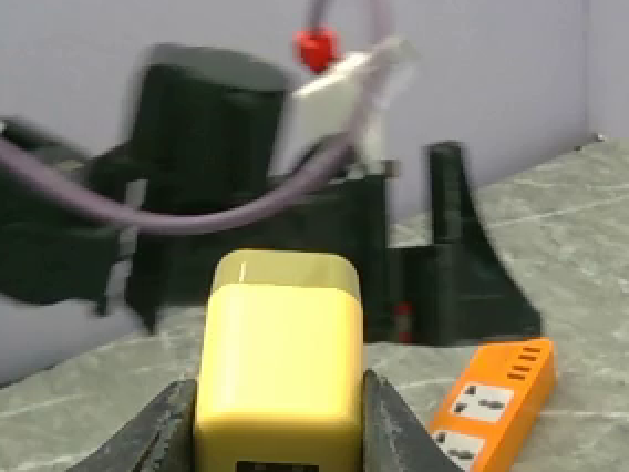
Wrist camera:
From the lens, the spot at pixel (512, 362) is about 59.4 cm away.
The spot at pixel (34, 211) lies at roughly 37.8 cm from the camera.
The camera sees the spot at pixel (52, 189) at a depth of 37.6 cm.
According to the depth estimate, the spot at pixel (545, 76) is 95.7 cm from the camera.
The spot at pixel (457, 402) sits 56.9 cm from the camera.
